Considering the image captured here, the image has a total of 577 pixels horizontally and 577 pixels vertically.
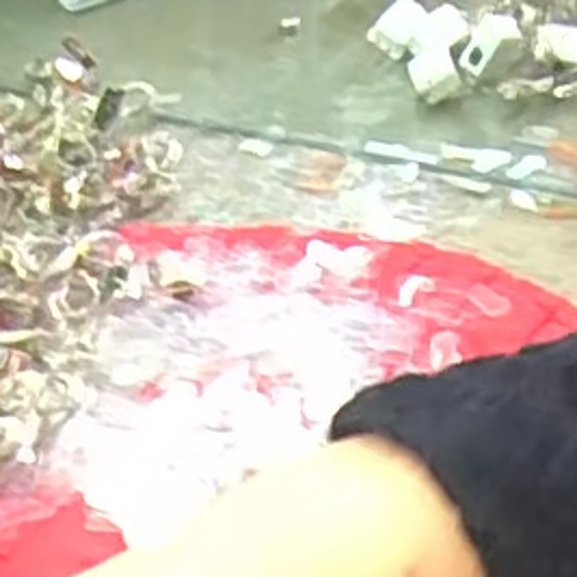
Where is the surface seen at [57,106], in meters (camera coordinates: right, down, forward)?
(-0.113, -0.089, 0.585)

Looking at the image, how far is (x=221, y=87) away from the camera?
0.585 metres

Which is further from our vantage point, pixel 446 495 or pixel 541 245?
pixel 541 245

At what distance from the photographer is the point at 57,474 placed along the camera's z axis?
1.261 ft

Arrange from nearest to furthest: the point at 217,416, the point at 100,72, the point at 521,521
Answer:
the point at 521,521 < the point at 217,416 < the point at 100,72

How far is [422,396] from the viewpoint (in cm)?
22.9

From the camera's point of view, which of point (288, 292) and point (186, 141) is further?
point (186, 141)

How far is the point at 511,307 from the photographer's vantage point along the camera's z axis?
422mm

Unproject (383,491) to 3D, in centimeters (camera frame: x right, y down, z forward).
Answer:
(1.6, 3.5, 21.6)

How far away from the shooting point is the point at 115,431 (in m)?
0.396

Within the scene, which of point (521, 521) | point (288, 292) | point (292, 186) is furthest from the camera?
point (292, 186)

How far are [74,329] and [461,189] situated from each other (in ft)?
0.546

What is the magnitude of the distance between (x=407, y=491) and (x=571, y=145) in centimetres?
31.3

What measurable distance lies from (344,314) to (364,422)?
189mm

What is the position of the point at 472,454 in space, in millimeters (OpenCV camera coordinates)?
(31, 28, 212)

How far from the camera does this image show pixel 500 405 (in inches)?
8.63

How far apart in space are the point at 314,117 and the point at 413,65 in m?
0.052

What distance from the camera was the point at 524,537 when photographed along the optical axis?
0.204 m

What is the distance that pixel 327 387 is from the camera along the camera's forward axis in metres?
0.397

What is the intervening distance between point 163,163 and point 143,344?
0.131m

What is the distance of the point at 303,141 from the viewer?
53.2 centimetres

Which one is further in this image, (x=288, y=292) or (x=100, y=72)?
(x=100, y=72)

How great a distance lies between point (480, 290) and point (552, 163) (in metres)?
0.086
